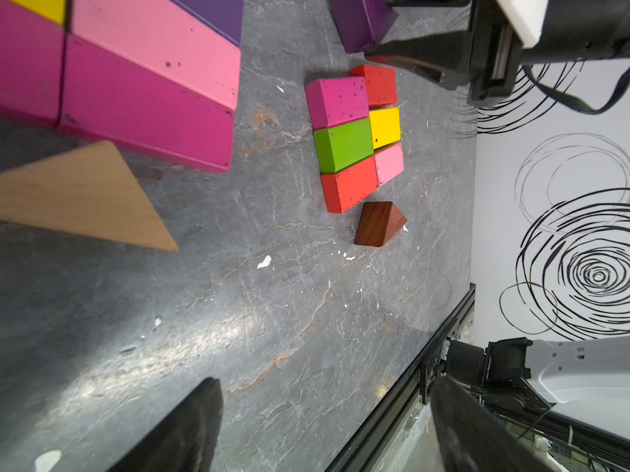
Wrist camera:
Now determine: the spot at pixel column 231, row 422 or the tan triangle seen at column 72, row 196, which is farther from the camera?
the spot at pixel column 231, row 422
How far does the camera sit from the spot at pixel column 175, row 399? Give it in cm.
13.4 cm
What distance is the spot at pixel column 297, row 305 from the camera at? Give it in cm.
19.5 cm
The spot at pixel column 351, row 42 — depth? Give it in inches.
8.2 in
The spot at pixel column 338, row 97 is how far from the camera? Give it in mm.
193 mm
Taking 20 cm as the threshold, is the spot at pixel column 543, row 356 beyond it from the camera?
yes
